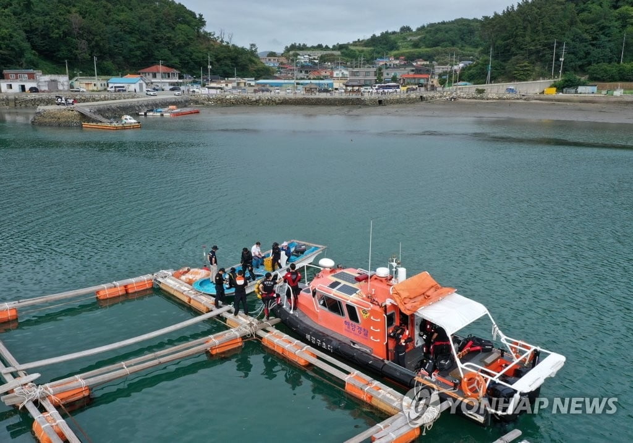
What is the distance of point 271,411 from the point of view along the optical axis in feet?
40.5

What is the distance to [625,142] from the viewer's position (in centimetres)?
5431

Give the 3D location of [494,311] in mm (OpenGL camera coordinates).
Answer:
(6410, -3244, -17172)

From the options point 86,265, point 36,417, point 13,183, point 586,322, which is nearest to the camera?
point 36,417

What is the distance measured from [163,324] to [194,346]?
8.03 feet

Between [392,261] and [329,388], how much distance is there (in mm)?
4329

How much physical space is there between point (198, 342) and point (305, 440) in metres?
5.01

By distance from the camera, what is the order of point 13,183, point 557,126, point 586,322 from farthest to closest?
point 557,126 → point 13,183 → point 586,322

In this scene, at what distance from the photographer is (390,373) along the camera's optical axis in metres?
12.4

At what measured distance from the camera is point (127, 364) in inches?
524

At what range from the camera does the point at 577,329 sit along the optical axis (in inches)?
631

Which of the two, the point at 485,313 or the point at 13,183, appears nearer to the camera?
the point at 485,313

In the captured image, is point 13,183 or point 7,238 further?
point 13,183

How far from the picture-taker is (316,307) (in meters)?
14.7

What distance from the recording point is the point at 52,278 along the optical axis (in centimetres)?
1995

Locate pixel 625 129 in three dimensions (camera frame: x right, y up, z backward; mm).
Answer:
(41282, 12314, -63875)

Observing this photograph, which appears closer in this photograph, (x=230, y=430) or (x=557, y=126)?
(x=230, y=430)

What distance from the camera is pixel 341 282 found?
14.2 meters

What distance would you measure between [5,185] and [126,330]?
26.4 metres

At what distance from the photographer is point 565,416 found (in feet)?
39.4

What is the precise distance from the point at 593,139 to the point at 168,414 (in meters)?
59.6

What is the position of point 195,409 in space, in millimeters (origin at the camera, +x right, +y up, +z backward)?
(-3152, -4877, -12398)

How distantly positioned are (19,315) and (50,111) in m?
66.2
